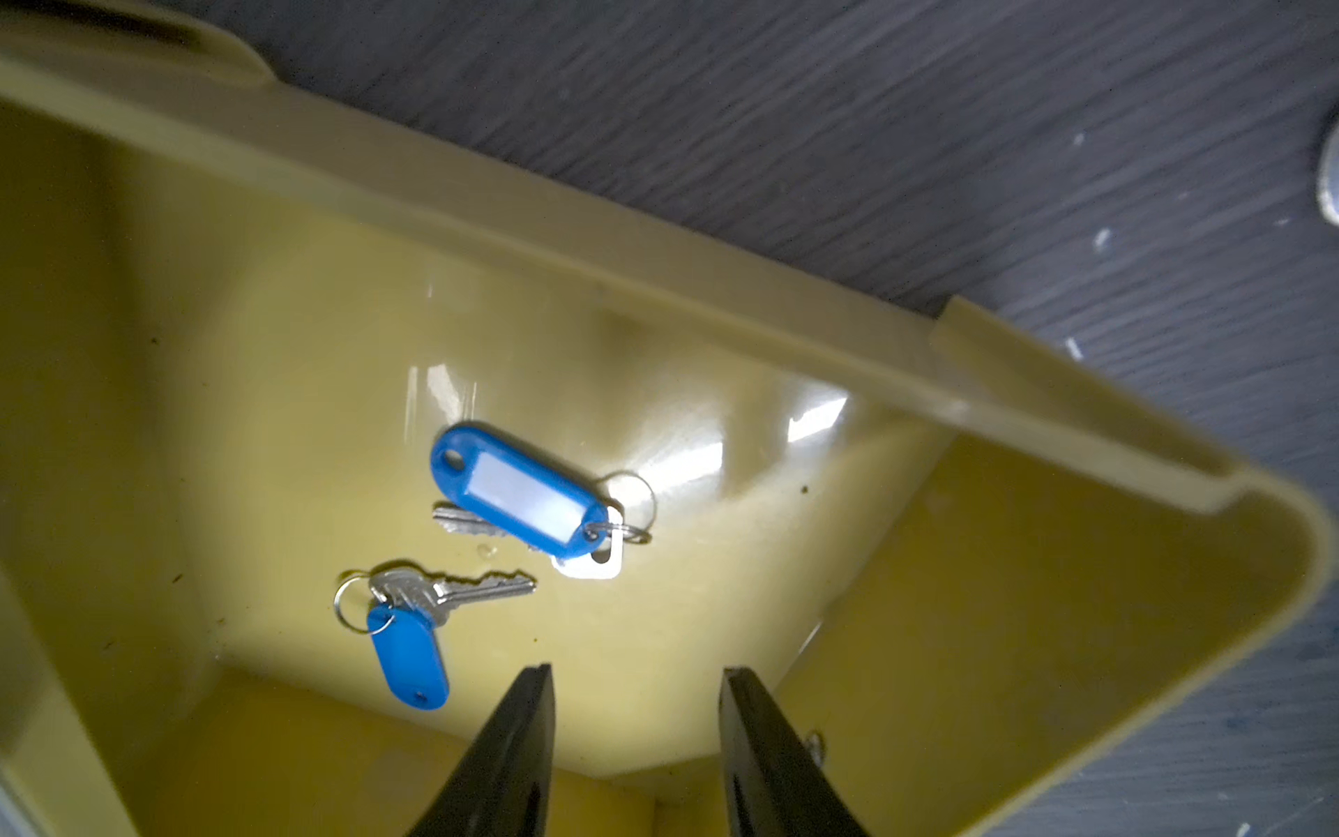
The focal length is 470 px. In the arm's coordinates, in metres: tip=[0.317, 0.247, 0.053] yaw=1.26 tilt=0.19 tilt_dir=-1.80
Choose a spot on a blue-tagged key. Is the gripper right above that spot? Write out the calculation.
Blue-tagged key: pixel (485, 475)
Where the gripper would land: (677, 553)
Gap right in the image ≈ -0.049 m
Gap up in the image ≈ 0.022 m
Image right, in the arm's axes = (cos(yaw), sin(yaw)) = (cos(1.26), sin(1.26)) = (0.306, 0.952)
Image up, in the arm's axes = (-sin(yaw), cos(yaw)) = (-0.952, 0.306)
Move = gap right × image right + gap up × image up = -0.049 × (0.306, 0.952) + 0.022 × (-0.952, 0.306) = (-0.036, -0.040) m
Goal = tip + move = (0.317, 0.247) + (-0.036, -0.040) = (0.281, 0.207) m
Length of the move = √((-0.036)² + (-0.040)²) = 0.054 m
Lined up (within 0.02 m)? 0.054 ≥ 0.02, so no
